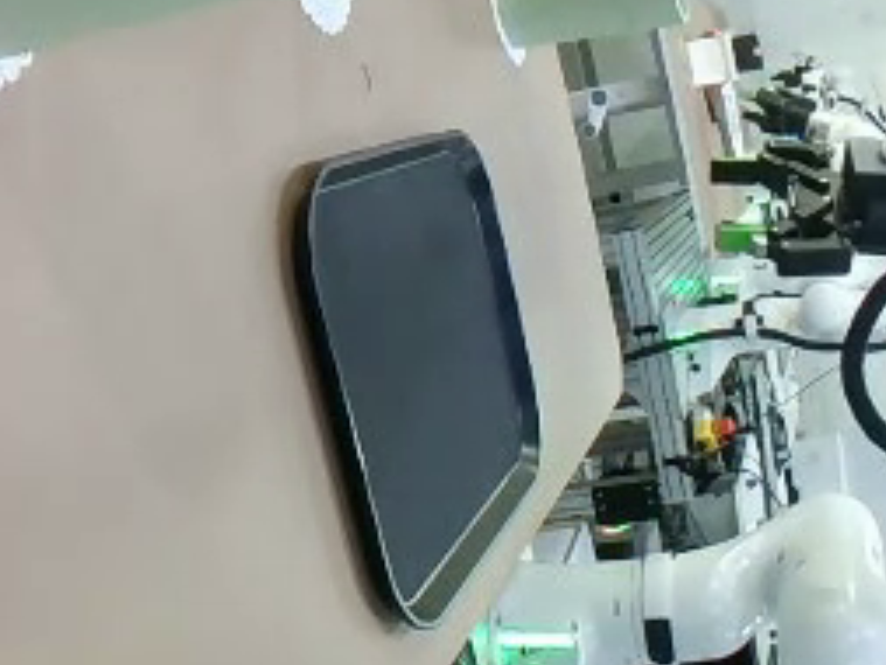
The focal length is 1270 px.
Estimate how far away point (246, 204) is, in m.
0.591
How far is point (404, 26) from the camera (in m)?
0.837
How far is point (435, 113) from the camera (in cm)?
87.4
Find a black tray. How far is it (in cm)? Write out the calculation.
Pixel: (400, 253)
Edges: (376, 152), (470, 572)
Size in the image = sqrt((470 - 376)^2 + (572 - 152)^2) = 430 px
Physical size: about 26.2 cm
Depth = focal length * physical size / size in the image = 1270 * 26.2 / 430 = 77.4 cm
